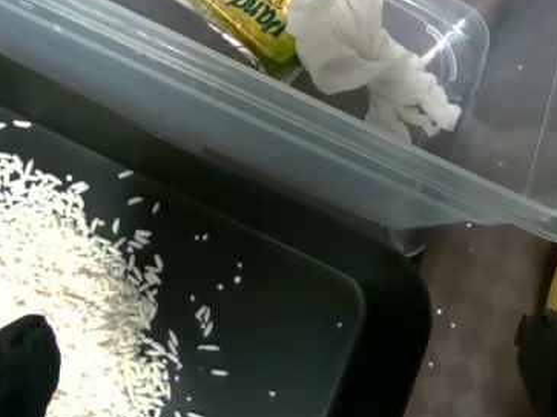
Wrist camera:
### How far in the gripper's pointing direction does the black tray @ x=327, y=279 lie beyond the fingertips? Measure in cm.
10.4 centimeters more.

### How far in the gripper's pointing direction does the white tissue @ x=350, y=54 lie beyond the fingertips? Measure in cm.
12.1 centimeters more.

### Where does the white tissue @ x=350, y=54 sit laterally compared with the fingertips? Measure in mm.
Estimate: 26 millimeters right.

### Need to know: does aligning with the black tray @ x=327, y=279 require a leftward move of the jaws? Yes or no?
no

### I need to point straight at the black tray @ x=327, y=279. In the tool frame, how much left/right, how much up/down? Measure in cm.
Shift 2.0 centimeters right and 7.0 centimeters down.

